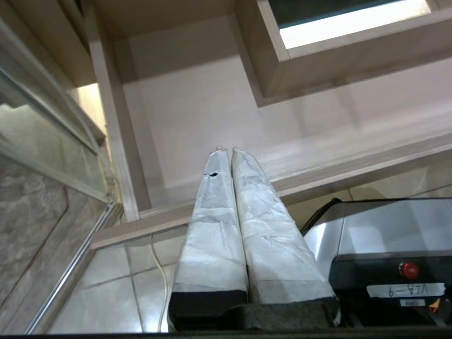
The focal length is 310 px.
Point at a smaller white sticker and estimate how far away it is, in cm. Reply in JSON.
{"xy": [408, 302], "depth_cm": 51.0}
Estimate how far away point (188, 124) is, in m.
0.549
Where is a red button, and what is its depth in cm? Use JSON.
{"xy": [408, 269], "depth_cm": 51.0}
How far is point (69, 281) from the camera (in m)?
0.702
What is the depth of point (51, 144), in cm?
50.6
